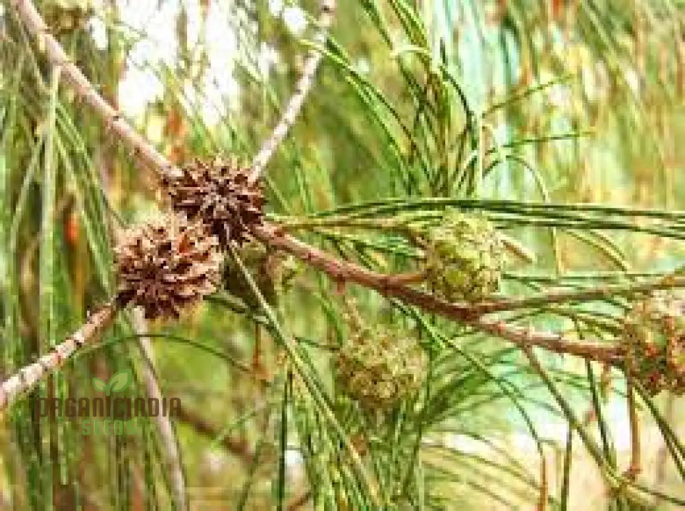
From the lens, the cluster of brown cones located at <187, 238> is about 0.292 m away.
Given the point at <356, 364> and the point at <118, 394>, the farther one from the lens is the point at <118, 394>.
As far as I can tell, the thick brown branch located at <432, 302> is 0.299 m from the camera.
The picture puts the green cone cluster located at <464, 257> at a depth of 0.283 m.
The z-distance from the camera to the point at <207, 94> is 0.391 m.
